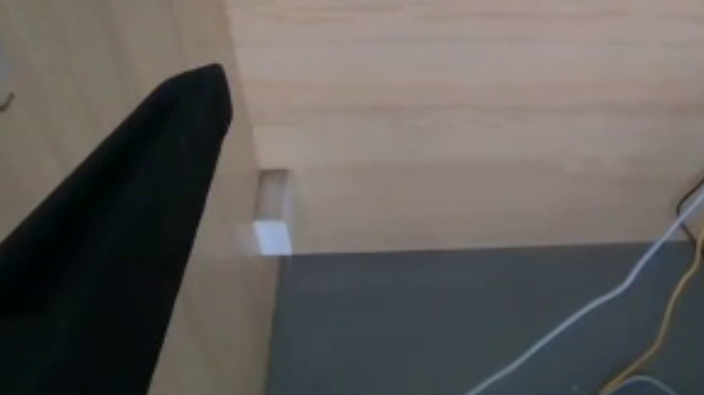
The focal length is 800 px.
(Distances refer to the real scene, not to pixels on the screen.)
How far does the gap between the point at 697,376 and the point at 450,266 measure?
0.38 meters

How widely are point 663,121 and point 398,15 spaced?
38.6 cm

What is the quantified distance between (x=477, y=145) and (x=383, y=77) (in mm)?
174

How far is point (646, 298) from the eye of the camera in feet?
3.74

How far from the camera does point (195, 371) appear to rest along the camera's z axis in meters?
0.79

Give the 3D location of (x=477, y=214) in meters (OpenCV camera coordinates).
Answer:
(0.181, 0.027, 1.152)

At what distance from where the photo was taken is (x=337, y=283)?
118.7 centimetres

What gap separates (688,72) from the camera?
3.010 feet

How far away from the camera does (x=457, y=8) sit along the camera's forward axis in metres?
0.85

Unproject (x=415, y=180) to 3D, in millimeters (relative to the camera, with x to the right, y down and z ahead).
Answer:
(88, -22, 1088)

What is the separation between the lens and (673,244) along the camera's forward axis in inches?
46.37

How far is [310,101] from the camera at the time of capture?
965 millimetres

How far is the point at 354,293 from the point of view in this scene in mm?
1176

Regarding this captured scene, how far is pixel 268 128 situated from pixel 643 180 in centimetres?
51.9

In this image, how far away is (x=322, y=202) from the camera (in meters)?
1.13

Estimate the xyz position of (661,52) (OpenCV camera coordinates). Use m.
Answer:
(0.362, -0.167, 0.893)

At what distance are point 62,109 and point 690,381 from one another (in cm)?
91.9
